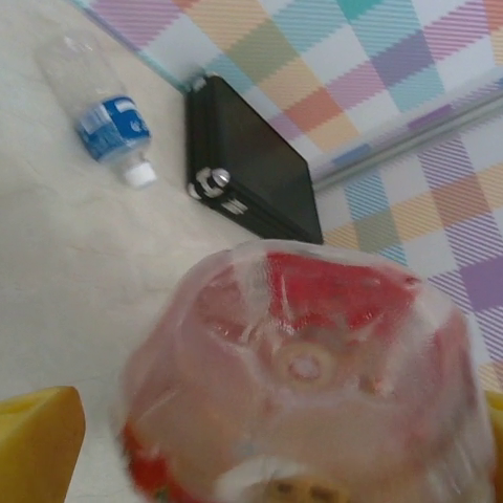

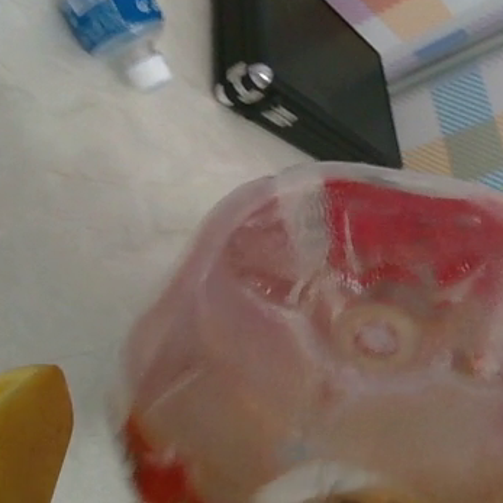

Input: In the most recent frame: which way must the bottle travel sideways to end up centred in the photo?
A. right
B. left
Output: A
